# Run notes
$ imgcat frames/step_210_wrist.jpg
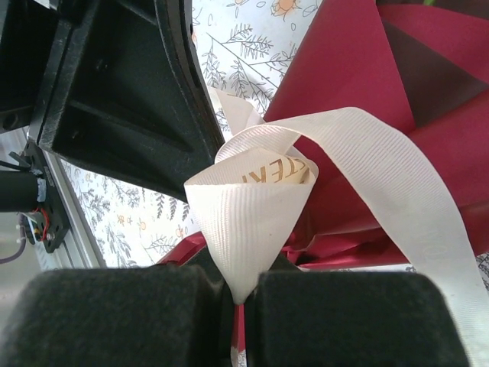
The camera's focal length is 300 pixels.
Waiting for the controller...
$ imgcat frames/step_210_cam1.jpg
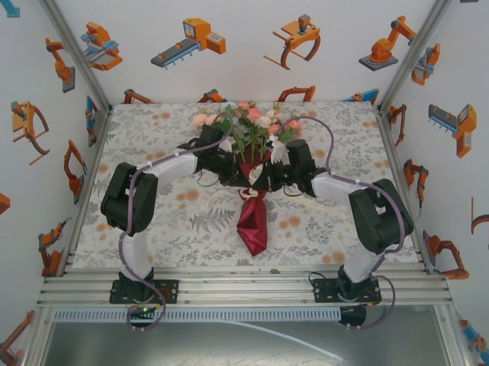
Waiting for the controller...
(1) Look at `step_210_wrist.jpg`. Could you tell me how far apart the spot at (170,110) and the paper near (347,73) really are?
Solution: Approximately 9.2 centimeters
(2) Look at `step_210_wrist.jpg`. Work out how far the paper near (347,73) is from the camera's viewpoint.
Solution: Approximately 15.2 centimeters
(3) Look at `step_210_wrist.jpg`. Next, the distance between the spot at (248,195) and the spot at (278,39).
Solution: Approximately 18.4 centimeters
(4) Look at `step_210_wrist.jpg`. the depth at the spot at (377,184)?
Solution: Approximately 10.7 centimeters
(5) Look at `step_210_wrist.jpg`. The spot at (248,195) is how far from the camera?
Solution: Approximately 8.4 centimeters
